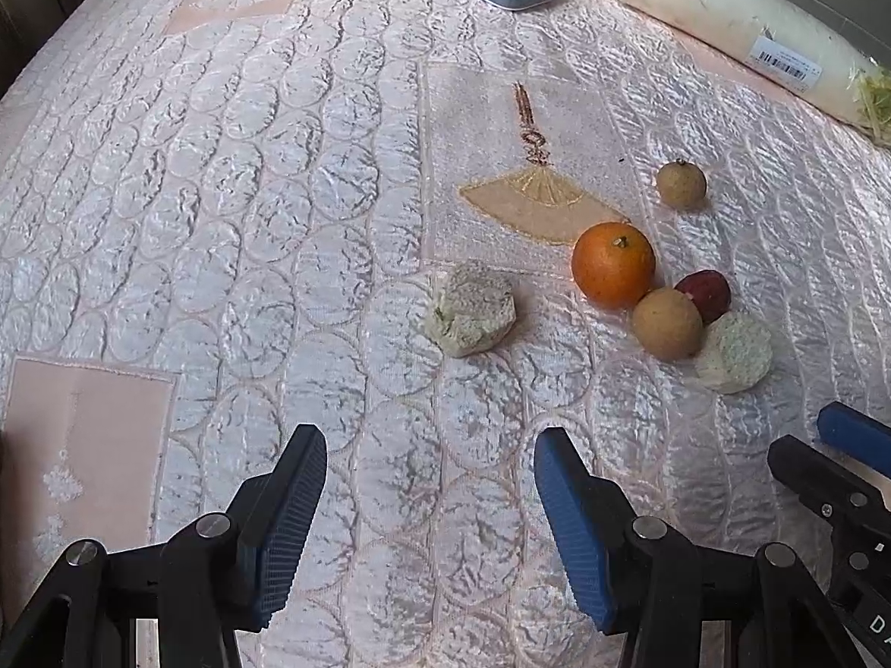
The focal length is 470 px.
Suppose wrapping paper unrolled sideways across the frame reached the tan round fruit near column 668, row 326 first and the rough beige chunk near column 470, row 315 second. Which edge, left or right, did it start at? right
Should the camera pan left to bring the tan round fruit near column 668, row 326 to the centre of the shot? no
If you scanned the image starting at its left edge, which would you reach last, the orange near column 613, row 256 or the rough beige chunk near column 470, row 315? the orange
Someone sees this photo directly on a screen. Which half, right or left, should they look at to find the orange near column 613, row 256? right
